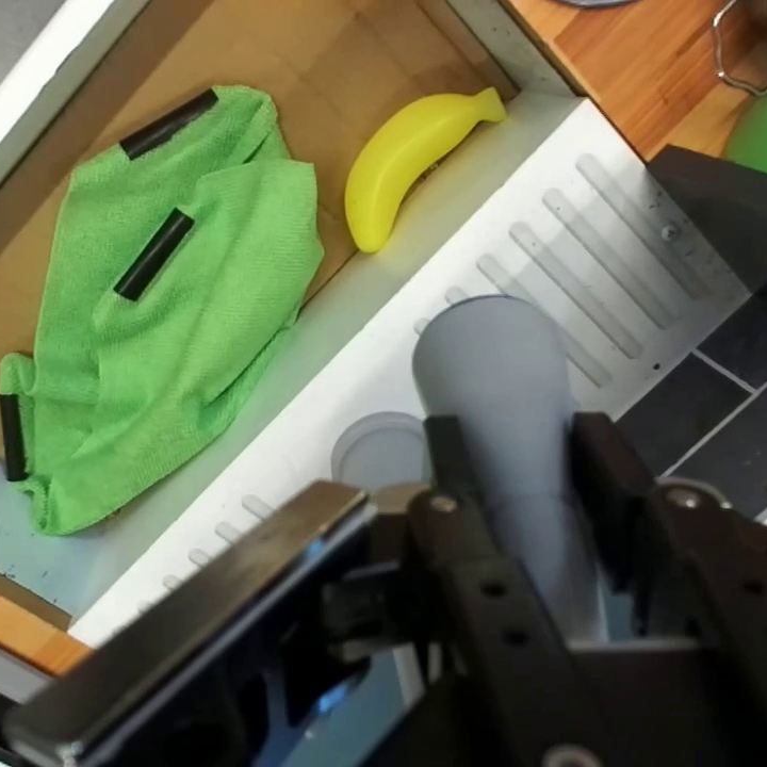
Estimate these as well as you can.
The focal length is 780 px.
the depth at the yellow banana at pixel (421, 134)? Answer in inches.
roughly 14.6 inches

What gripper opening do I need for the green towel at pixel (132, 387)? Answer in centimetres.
roughly 11.4 centimetres

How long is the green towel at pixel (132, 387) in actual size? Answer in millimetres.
roughly 228 millimetres

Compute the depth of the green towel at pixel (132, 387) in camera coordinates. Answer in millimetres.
roughly 377 millimetres

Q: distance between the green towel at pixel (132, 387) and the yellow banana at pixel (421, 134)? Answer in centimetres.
roughly 18.3 centimetres

